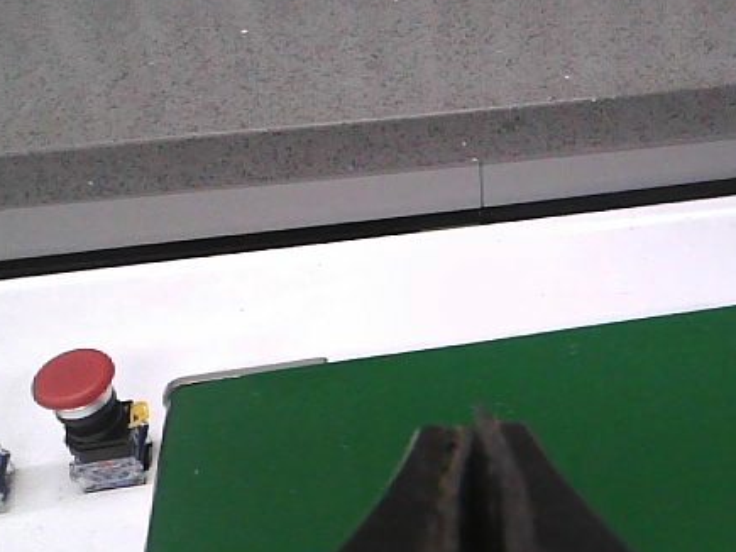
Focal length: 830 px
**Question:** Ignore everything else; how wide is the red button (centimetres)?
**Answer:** Around 3.7 cm, I'd say.

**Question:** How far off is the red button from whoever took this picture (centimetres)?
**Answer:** Somewhere near 39.9 cm.

